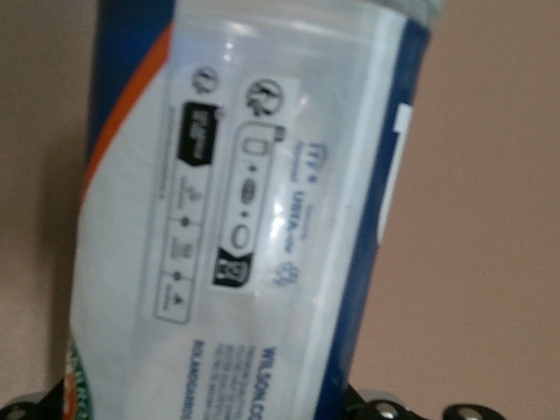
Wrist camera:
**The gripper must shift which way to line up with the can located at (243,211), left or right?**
The can located at (243,211)? right.

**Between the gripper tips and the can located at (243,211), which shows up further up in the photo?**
In the photo, the can located at (243,211) appears further up.

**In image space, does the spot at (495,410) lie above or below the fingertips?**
The spot at (495,410) appears below the fingertips in the 2D image.

